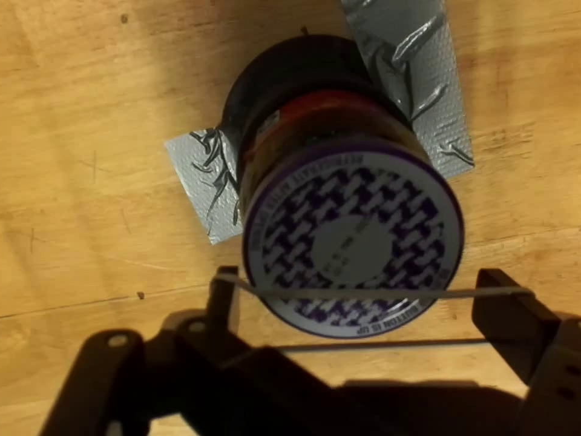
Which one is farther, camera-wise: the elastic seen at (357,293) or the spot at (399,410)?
the elastic seen at (357,293)
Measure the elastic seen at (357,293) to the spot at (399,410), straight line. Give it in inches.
2.3 inches
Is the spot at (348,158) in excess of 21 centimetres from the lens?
no
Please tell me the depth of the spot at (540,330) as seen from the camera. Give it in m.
0.126 metres
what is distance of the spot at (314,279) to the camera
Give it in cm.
14.6 centimetres
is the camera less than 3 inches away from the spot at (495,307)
no
